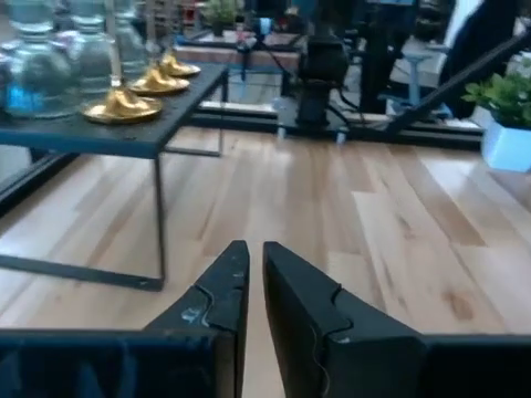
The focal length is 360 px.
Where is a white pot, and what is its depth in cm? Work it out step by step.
Position in the image: (514, 147)
Endpoints: (511, 171), (520, 130)
Size in pixels = √((520 - 511)² + (171 - 130)²) = 42 px
True size ≈ 6.6 cm
Depth = focal length · true size / size in pixels = 360 · 6.6 / 42 = 56.6 cm
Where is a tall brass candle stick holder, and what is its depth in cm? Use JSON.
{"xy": [124, 108], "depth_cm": 29.2}
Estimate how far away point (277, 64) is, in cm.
152.1
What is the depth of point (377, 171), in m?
0.54
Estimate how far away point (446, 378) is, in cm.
3.6
